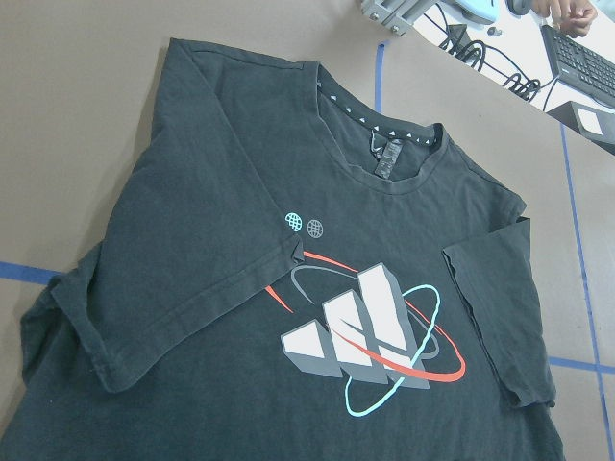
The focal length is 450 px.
Which has the larger distance to the camera, pixel x=33, y=275 or pixel x=393, y=400? -> Pixel x=393, y=400.
Which has the larger distance to the camera, pixel x=288, y=101 or pixel x=482, y=219? -> Pixel x=482, y=219.
Which has the larger distance to the camera, pixel x=484, y=134 or pixel x=12, y=174? -> Pixel x=484, y=134.
Guess how far pixel x=355, y=329 is from the lens. [inches] -> Approx. 16.2 inches.
Pixel x=12, y=174 and pixel x=288, y=101: distance in inches? -> Approx. 9.7 inches.
What's the as-the-crow-flies distance from pixel x=33, y=275 to pixel x=393, y=400 in inches? -> Approx. 12.3 inches.
